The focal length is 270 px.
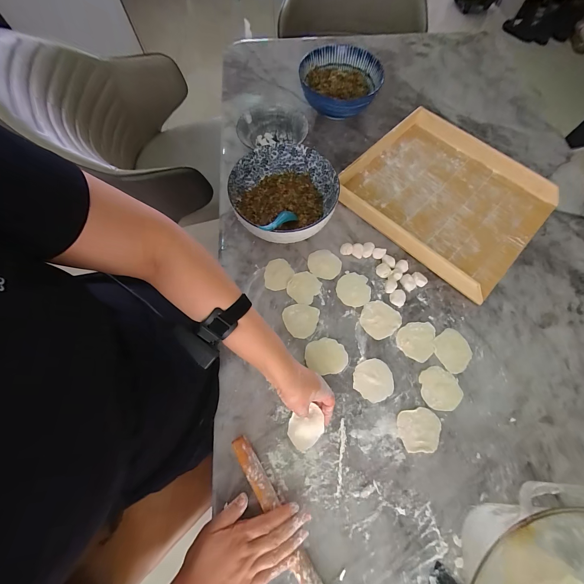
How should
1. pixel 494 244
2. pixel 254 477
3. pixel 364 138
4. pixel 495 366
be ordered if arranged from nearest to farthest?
pixel 254 477
pixel 495 366
pixel 494 244
pixel 364 138

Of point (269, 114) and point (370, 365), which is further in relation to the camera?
point (269, 114)

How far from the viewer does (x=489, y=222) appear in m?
0.590

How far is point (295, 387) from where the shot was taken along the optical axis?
35.9cm

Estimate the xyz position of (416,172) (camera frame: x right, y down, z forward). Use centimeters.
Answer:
(29.9, -28.6, 64.0)

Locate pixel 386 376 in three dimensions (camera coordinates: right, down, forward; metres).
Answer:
(0.171, 0.153, 0.483)

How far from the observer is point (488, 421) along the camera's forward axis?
0.458m

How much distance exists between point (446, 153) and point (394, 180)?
16.1 cm

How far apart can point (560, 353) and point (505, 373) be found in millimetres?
119

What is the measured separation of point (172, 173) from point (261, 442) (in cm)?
71.2

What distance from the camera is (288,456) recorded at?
0.440 metres

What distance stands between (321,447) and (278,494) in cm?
9.6

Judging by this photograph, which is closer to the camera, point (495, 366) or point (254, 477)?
point (254, 477)

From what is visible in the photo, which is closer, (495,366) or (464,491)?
(464,491)

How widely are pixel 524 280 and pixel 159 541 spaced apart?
33.73 inches

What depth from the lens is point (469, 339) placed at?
50.7 cm

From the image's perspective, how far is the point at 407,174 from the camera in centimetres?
63.7

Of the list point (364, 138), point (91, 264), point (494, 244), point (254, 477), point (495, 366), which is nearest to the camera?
point (91, 264)

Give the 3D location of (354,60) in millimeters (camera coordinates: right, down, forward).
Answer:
(157, -584, 673)

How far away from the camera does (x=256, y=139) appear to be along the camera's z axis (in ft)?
2.057

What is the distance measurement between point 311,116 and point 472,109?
0.540 metres

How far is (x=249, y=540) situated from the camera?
368mm

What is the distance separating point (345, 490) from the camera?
0.423 meters
